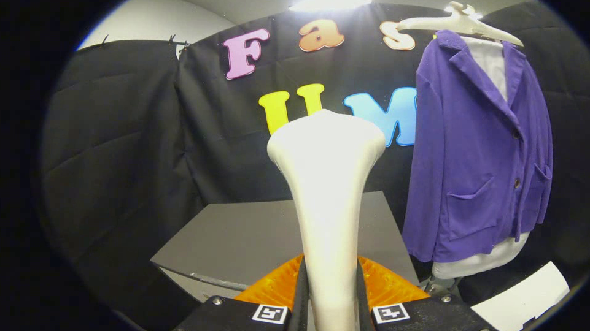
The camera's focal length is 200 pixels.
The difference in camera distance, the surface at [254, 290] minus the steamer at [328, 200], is -0.036 meters.
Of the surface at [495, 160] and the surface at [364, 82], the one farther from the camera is the surface at [364, 82].
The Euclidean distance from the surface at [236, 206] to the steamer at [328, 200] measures 0.484 meters.
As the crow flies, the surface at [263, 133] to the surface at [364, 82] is 0.543 meters.
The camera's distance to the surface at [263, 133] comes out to 0.929 meters.
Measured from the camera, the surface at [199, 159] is 0.988 meters away.
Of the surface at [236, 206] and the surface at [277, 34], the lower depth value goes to the surface at [236, 206].
